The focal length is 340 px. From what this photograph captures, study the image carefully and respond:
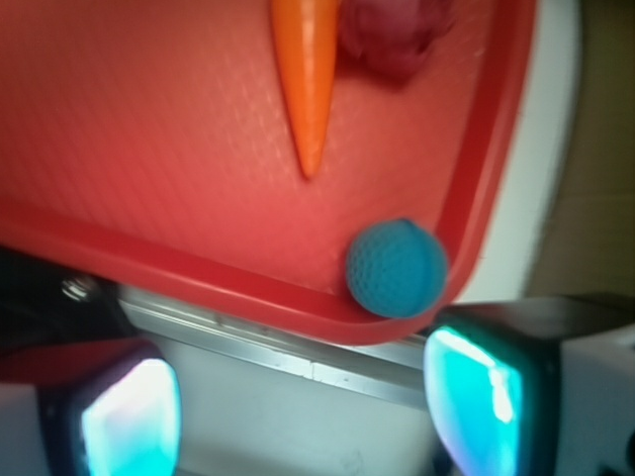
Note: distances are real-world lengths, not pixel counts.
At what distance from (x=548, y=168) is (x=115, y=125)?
23.9 centimetres

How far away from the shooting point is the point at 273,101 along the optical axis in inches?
6.75

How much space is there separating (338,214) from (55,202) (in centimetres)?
14.8

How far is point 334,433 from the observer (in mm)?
182

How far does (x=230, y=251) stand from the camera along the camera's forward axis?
0.17 m

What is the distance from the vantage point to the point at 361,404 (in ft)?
0.60

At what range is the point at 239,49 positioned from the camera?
0.17 meters

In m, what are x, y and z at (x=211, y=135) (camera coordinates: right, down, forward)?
(-0.054, -0.053, 0.168)

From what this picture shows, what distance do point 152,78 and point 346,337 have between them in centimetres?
16.3

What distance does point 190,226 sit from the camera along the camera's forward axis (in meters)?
0.17

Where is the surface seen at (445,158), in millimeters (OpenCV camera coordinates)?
(70, -44, 185)

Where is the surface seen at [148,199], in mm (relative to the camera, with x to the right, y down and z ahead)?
(-87, -20, 165)

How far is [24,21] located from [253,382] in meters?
0.23

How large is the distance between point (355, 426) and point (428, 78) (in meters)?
0.20

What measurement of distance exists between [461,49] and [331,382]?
0.20 m

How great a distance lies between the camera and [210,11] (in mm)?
165

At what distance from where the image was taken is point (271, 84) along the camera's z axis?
17.1 cm

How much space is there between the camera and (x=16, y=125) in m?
0.15
